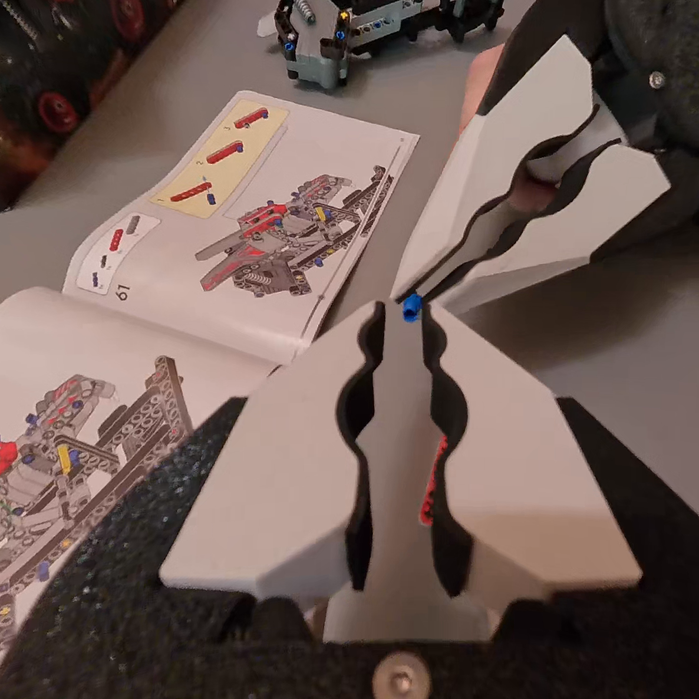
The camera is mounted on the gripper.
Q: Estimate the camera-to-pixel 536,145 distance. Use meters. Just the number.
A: 0.150
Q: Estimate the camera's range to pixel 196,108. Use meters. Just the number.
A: 0.334
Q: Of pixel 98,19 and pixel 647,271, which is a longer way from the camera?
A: pixel 98,19
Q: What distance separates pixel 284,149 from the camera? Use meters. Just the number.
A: 0.312
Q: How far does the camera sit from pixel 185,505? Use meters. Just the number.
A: 0.077
